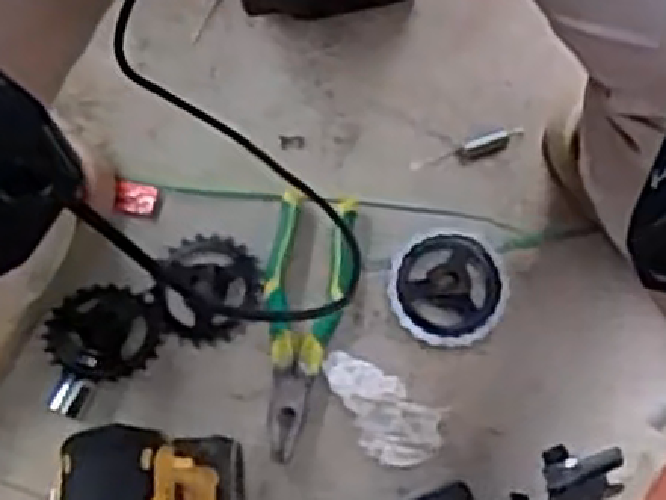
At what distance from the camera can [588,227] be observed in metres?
0.854

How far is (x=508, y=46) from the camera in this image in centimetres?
90.9

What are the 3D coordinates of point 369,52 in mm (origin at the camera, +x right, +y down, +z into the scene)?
(30, -164, 905)

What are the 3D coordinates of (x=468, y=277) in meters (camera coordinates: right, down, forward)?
(0.104, 0.020, 0.849)

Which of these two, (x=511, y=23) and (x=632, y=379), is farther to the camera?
(x=511, y=23)

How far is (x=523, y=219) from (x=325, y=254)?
0.156m

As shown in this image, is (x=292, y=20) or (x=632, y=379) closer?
(x=632, y=379)

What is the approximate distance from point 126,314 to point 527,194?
0.321 metres

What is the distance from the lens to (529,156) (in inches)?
34.48

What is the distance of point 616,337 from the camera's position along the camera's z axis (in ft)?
2.710

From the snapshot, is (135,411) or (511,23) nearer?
(135,411)

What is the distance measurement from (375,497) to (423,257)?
17.9 centimetres

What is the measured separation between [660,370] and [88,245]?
43.4cm

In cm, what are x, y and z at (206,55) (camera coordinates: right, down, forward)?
(-10.7, -16.5, 93.2)

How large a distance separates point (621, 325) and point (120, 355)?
372 millimetres

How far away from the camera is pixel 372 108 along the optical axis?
892 millimetres

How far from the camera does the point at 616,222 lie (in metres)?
0.692

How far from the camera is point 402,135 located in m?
0.885

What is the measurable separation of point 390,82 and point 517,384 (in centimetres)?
26.2

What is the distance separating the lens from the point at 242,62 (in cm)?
92.8

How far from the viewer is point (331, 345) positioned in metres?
0.839
